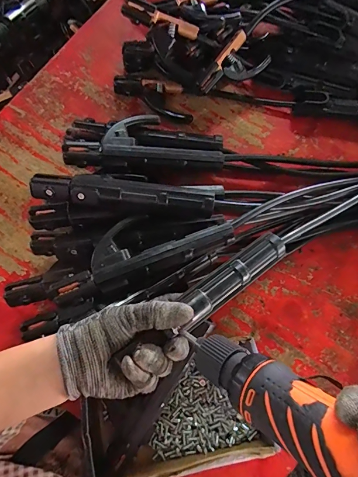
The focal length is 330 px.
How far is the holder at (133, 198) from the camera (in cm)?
36.8
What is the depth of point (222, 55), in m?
0.464
